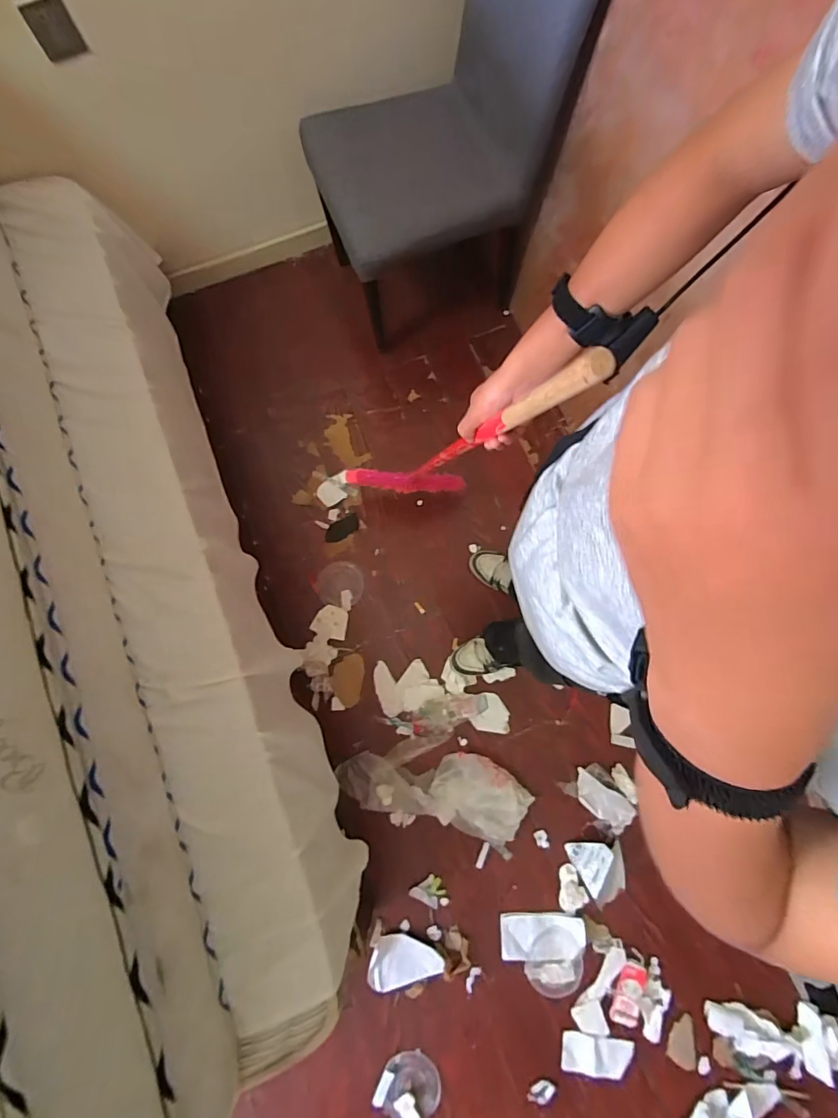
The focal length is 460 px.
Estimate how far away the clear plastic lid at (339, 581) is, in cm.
137.7
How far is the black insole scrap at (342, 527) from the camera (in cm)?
142.7
